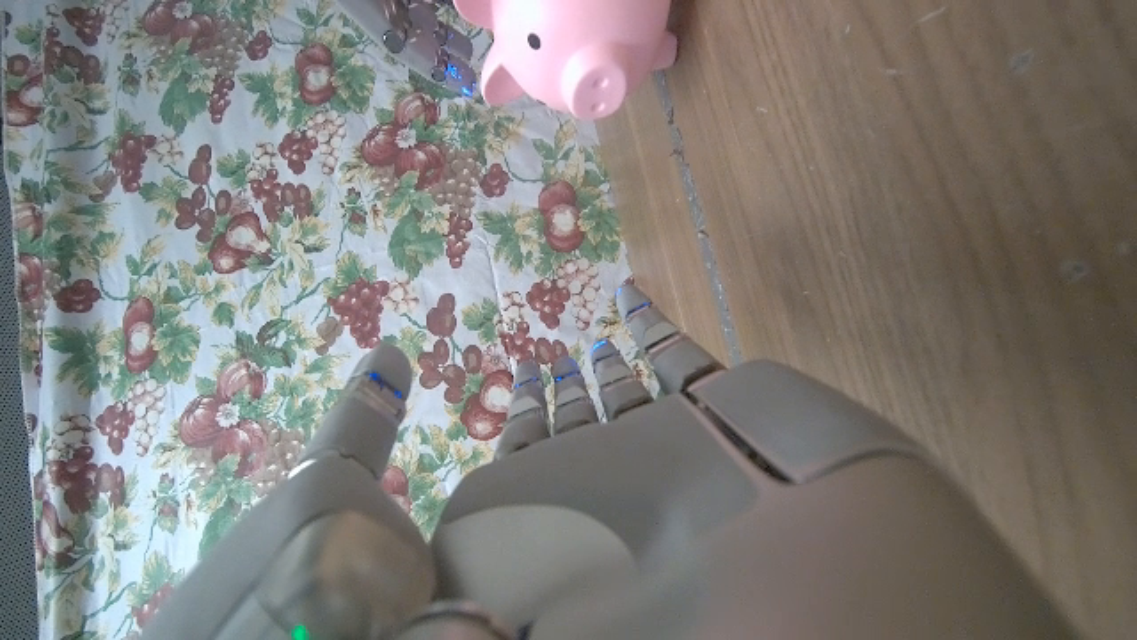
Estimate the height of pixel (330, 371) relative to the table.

42.3 cm

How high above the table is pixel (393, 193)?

30.0 cm

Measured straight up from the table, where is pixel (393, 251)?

31.4 cm

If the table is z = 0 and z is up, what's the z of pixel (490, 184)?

16.2 cm

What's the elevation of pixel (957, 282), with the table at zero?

0.0 cm

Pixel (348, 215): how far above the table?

36.7 cm

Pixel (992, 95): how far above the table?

0.0 cm

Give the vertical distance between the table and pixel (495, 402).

21.8 cm

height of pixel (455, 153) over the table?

20.3 cm

